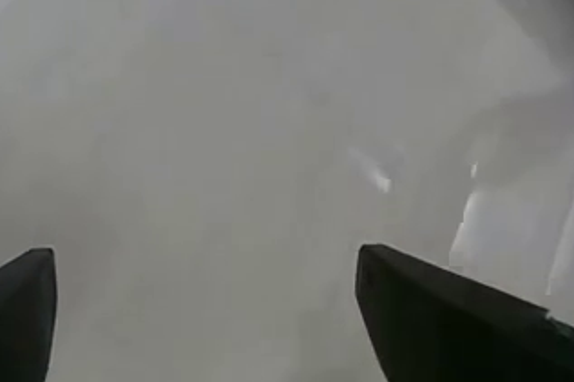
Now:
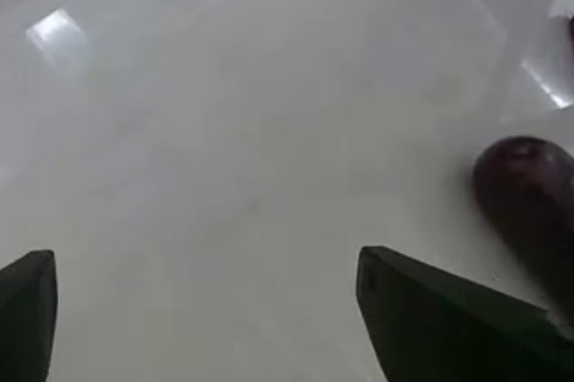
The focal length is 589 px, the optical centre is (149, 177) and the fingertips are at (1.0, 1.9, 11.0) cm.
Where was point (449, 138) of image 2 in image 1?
out of view
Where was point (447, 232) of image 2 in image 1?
[539, 1]
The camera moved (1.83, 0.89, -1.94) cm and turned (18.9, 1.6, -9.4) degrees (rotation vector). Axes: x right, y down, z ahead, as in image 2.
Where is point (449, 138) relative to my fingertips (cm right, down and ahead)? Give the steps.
In image 1: out of view, so can't triangulate
Depth ≈ 28.3 cm
Right of the camera ≈ 14.6 cm
Down from the camera ≈ -1.9 cm
Offset = (right, down, depth) - fingertips = (14.6, -1.9, 28.3) - (1.0, 1.9, 11.0) = (13.6, -3.8, 17.3) cm
If I closed now, would that point be between the fingertips? no
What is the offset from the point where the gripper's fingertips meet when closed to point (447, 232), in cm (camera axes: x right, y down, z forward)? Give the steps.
In image 1: (539, 1)
Lens distortion: small
Without the rotation = (539, 1) rotated by (-18.9, -1.6, 9.4) degrees = (514, 262)
Parallax in x = 514 - 447 = 67 px
Pixels from centre = 514 - 149 = 365 px
Depth = (focal length × move right - pixels from centre × move ahead) / parallax = (589 × 1.83 - 365 × (-1.94)) / 67 = (1077.87 - (-708.1)) / 67 = 1785.97 / 67 = 26.7 cm
Right of the camera = (x - centre x) × depth / focal length = (447 - 149) × 26.7 / 589 = 13.5 cm
Down from the camera = (y - centre y) × depth / focal length = (232 - 177) × 26.7 / 589 = 2.5 cm
Offset = (right, down, depth) - fingertips = (13.5, 2.5, 26.7) - (1.0, 1.9, 11.0) = (12.5, 0.6, 15.7) cm
If I closed now, would that point be between the fingertips? no
